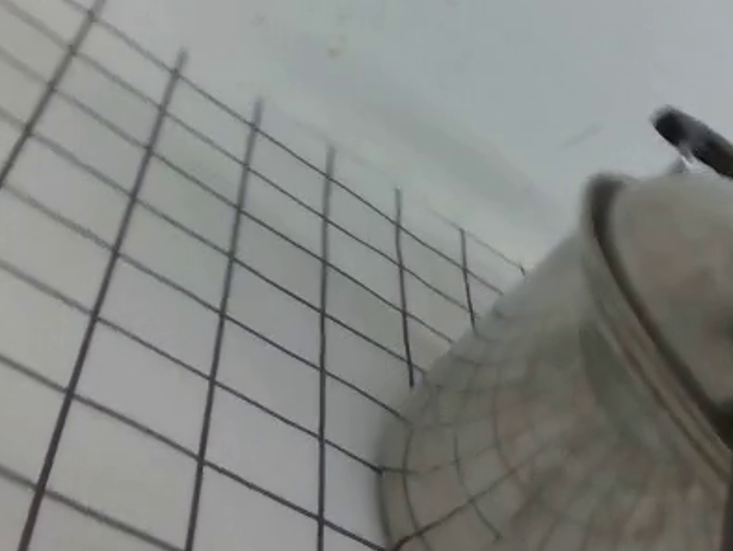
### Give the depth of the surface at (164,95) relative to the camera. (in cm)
52.2 cm.

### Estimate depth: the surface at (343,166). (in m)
0.609 m.

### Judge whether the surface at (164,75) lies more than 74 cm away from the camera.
No.

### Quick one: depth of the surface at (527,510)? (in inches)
14.2 in.

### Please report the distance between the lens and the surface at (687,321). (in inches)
13.3 in.

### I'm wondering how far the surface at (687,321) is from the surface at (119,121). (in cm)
25.8 cm.

